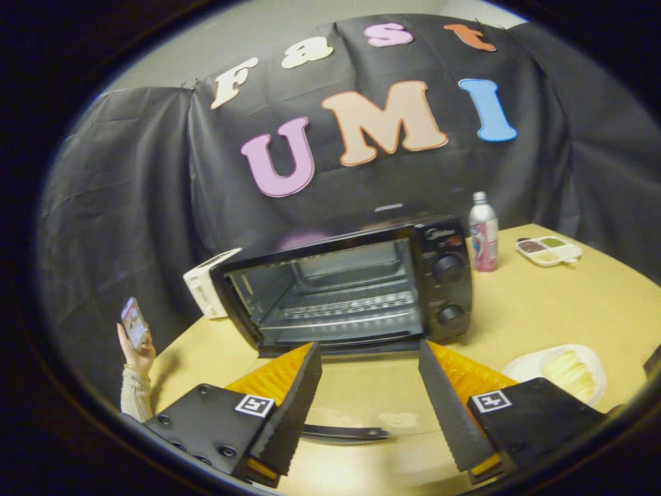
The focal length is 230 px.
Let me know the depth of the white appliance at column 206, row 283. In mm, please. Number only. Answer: 539
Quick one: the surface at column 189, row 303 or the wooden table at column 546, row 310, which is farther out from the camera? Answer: surface at column 189, row 303
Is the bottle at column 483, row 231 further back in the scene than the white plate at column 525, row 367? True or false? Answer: True
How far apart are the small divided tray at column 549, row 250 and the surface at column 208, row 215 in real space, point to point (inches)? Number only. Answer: 49.5
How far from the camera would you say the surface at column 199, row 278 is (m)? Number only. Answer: 0.541
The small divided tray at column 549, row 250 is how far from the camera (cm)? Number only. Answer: 35.9
